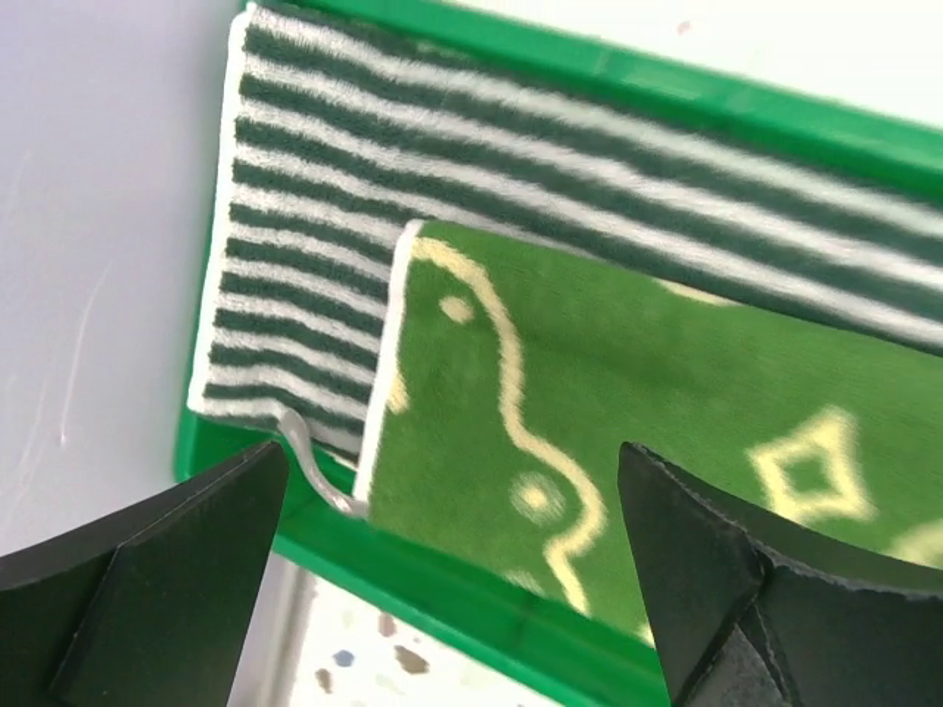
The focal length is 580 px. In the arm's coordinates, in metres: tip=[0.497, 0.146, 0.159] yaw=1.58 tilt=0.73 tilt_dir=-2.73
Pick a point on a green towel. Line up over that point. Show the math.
Green towel: pixel (501, 398)
Going straight down, the gripper lands at: (520, 392)
Gap right in the picture: about -0.007 m
Gap up in the picture: about -0.004 m
Picture right, in the arm's axes = (cos(yaw), sin(yaw)) = (cos(1.58), sin(1.58)) = (-0.009, 1.000)
Picture up, in the arm's axes = (-sin(yaw), cos(yaw)) = (-1.000, -0.009)
Move = gap right * picture right + gap up * picture up = -0.007 * (-0.009, 1.000) + (-0.004) * (-1.000, -0.009) = (0.004, -0.007) m
Goal = tip + move = (0.497, 0.146) + (0.004, -0.007) = (0.501, 0.139) m
Distance to move = sqrt(0.004^2 + (-0.007)^2) = 0.008 m
Lined up already (within 0.02 m)? 0.008 < 0.02, so yes
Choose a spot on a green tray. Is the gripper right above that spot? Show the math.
Green tray: pixel (663, 86)
Going straight down, the gripper lands at: (520, 392)
Gap right in the picture: about 0.045 m
Gap up in the picture: about 0.104 m
Picture right, in the arm's axes = (cos(yaw), sin(yaw)) = (cos(1.58), sin(1.58)) = (-0.009, 1.000)
Picture up, in the arm's axes = (-sin(yaw), cos(yaw)) = (-1.000, -0.009)
Move = gap right * picture right + gap up * picture up = 0.045 * (-0.009, 1.000) + 0.104 * (-1.000, -0.009) = (-0.104, 0.044) m
Goal = tip + move = (0.497, 0.146) + (-0.104, 0.044) = (0.393, 0.190) m
Distance to move = sqrt((-0.104)^2 + 0.044^2) = 0.113 m
Lined up (within 0.02 m)? 0.113 >= 0.02, so no
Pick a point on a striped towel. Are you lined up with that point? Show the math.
Striped towel: pixel (324, 192)
Going straight down, the gripper lands at: (520, 392)
Gap right in the picture: about -0.088 m
Gap up in the picture: about 0.075 m
Picture right, in the arm's axes = (cos(yaw), sin(yaw)) = (cos(1.58), sin(1.58)) = (-0.009, 1.000)
Picture up, in the arm's axes = (-sin(yaw), cos(yaw)) = (-1.000, -0.009)
Move = gap right * picture right + gap up * picture up = -0.088 * (-0.009, 1.000) + 0.075 * (-1.000, -0.009) = (-0.074, -0.089) m
Goal = tip + move = (0.497, 0.146) + (-0.074, -0.089) = (0.423, 0.057) m
Distance to move = sqrt((-0.074)^2 + (-0.089)^2) = 0.116 m
Lined up (within 0.02 m)? 0.116 >= 0.02, so no
